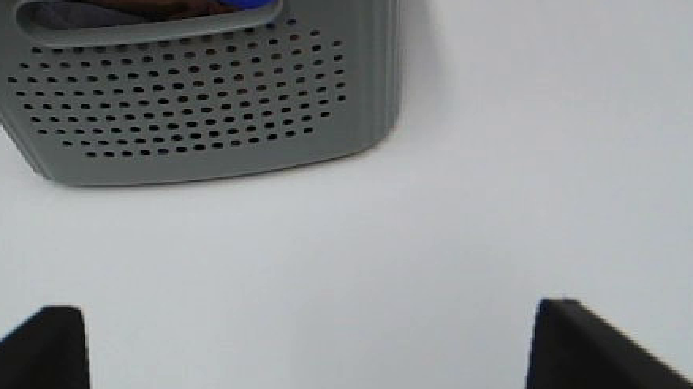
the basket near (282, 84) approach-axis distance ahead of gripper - 28.8 centimeters.
